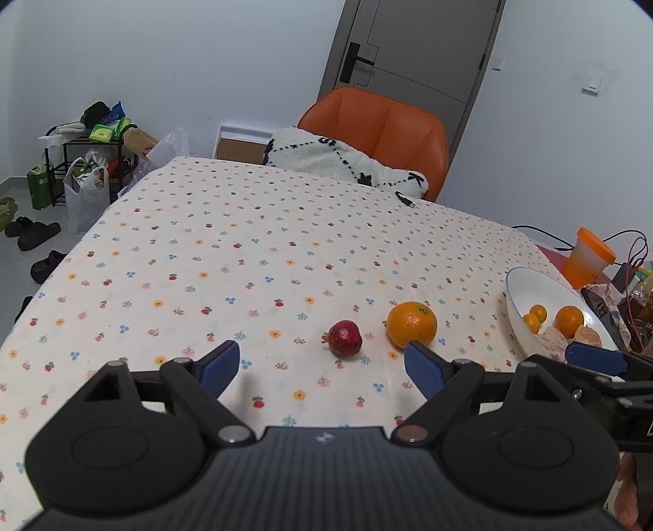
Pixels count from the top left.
width of the red fruit at (343,338) in scene (inches): 1.0
farther from camera (the red fruit at (343,338) vs the white plate at (529,288)): white plate
